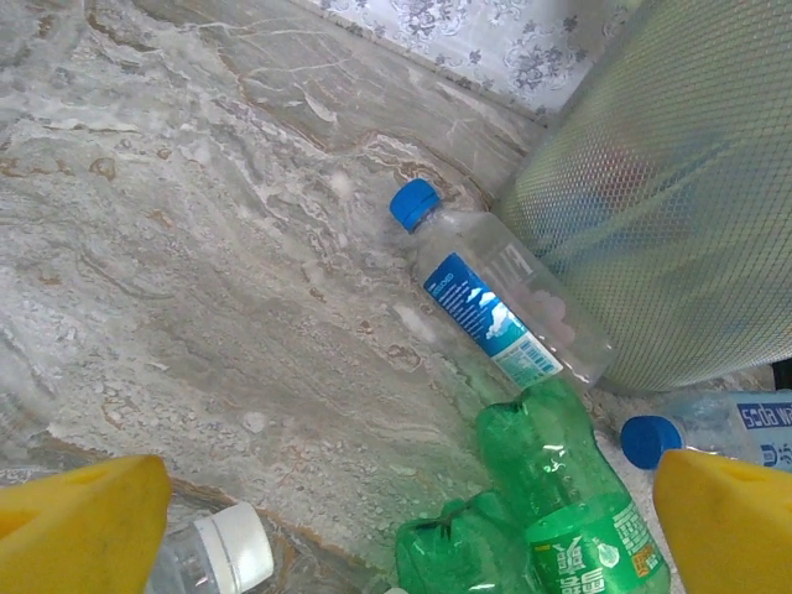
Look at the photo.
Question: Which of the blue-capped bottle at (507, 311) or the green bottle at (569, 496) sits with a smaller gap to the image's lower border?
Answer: The green bottle

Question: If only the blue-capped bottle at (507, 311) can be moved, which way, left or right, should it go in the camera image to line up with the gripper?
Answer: Left

